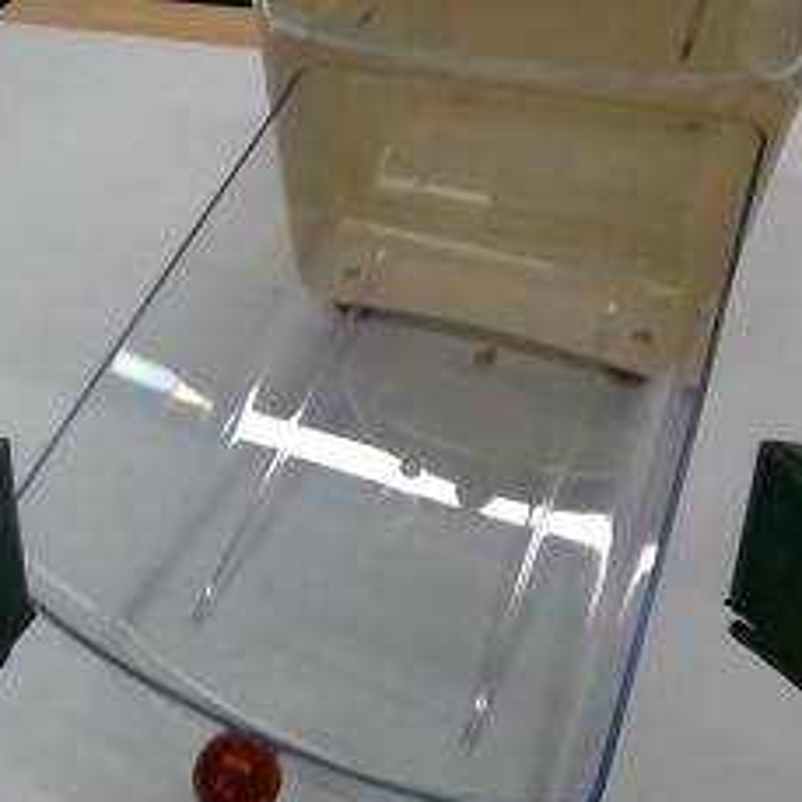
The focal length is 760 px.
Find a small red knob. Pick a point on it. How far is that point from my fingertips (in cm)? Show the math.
Where the fingertips would meet: pixel (374, 464), depth ≈ 11.2 cm
Small red knob: pixel (232, 775), depth ≈ 14.8 cm
Ahead = object depth - fingertip depth = 14.8 - 11.2 = 3.6 cm
Right of the fingertips ≈ -2.5 cm
Down from the fingertips ≈ 6.3 cm
Straight-line distance = √(ahead² + right² + down²) = √(3.6² + (-2.5)² + 6.3²) = 7.7 cm
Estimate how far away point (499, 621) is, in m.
0.196
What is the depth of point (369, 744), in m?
0.181
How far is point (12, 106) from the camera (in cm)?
40.1
